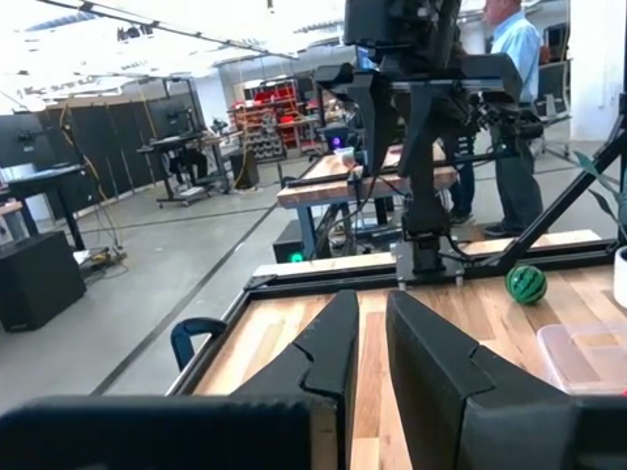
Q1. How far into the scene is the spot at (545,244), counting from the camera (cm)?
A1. Its depth is about 80.2 centimeters.

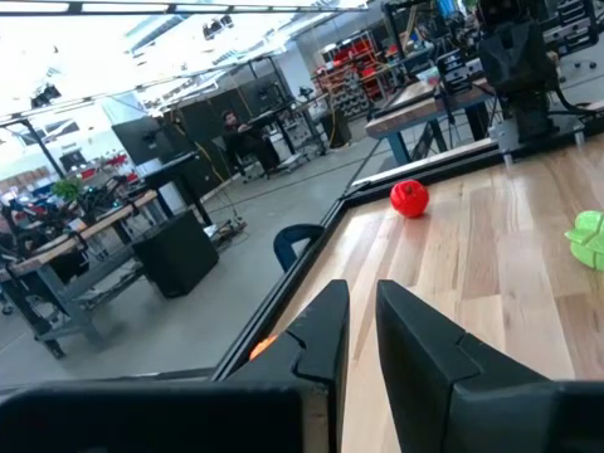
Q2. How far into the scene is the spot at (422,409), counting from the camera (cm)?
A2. Its depth is about 6.9 centimeters.

